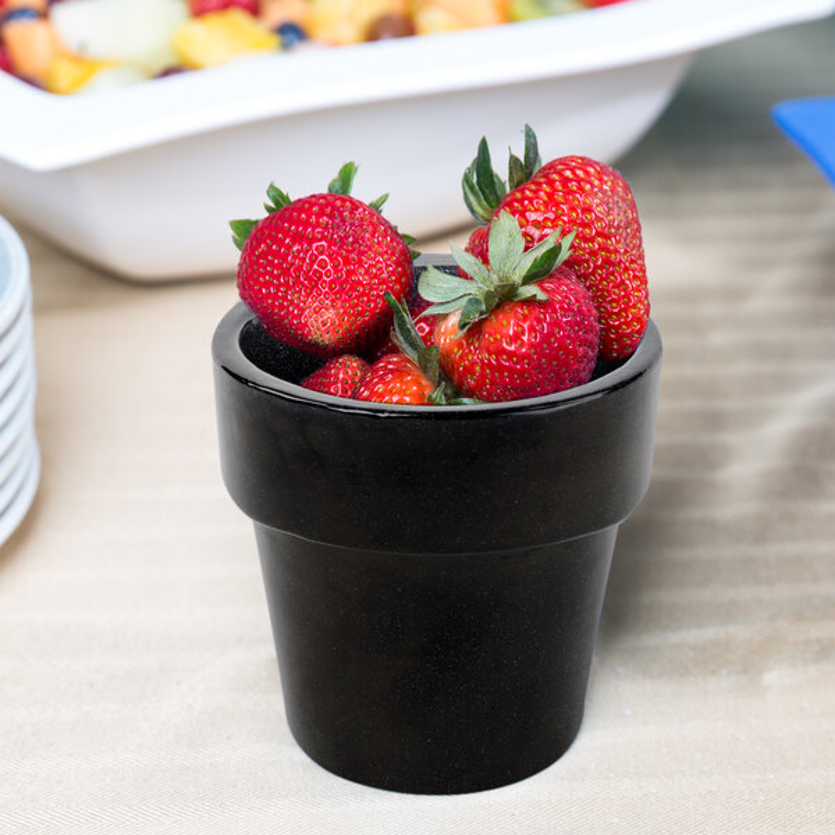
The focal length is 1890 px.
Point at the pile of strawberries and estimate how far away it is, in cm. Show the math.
Position in the image: (461, 319)
Opposite edges: (244, 298), (645, 273)
Size in the image = √((645 − 244)² + (298 − 273)²) = 402 px
Physical size ≈ 9.3 cm
Depth = focal length × physical size ÷ size in the image = 1890 × 9.3 ÷ 402 = 43.7 cm
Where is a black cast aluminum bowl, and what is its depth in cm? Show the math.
Position in the image: (430, 560)
Opposite edges: (242, 305), (522, 777)
Size in the image = √((522 − 242)² + (777 − 305)²) = 549 px
Physical size ≈ 12.8 cm
Depth = focal length × physical size ÷ size in the image = 1890 × 12.8 ÷ 549 = 44.1 cm
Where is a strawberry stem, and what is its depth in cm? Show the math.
Position in the image: (496, 276)
Opposite edges: (423, 312), (572, 237)
Size in the image = √((572 − 423)² + (312 − 237)²) = 167 px
Physical size ≈ 3.7 cm
Depth = focal length × physical size ÷ size in the image = 1890 × 3.7 ÷ 167 = 41.9 cm
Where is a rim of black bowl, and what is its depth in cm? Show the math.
Position in the image: (291, 391)
Opposite edges: (216, 362), (642, 375)
Size in the image = √((642 − 216)² + (375 − 362)²) = 426 px
Physical size ≈ 9.8 cm
Depth = focal length × physical size ÷ size in the image = 1890 × 9.8 ÷ 426 = 43.5 cm
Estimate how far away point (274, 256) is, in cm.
44.3
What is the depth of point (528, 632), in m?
0.449
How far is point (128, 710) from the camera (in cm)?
50.4
